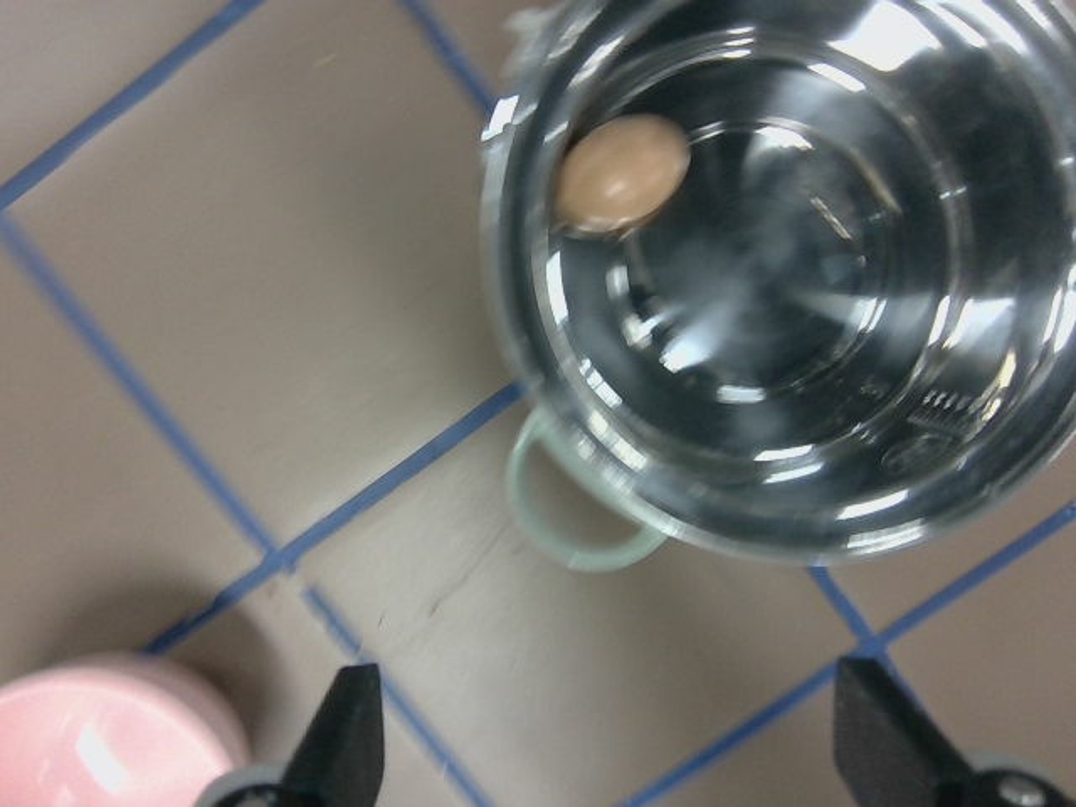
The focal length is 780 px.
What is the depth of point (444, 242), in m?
0.410
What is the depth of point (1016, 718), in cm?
45.1
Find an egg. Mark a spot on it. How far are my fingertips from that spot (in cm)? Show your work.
Where the fingertips would meet: at (602, 685), depth ≈ 16.0 cm
Egg: at (626, 168), depth ≈ 33.9 cm
Forward = object depth - fingertip depth = 33.9 - 16.0 = 17.9 cm
Right of the fingertips ≈ 2.3 cm
Down from the fingertips ≈ -16.0 cm
Distance = sqrt(forward^2 + right^2 + down^2) = sqrt(17.9^2 + 2.3^2 + (-16.0)^2) = 24.1 cm
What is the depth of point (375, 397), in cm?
42.0
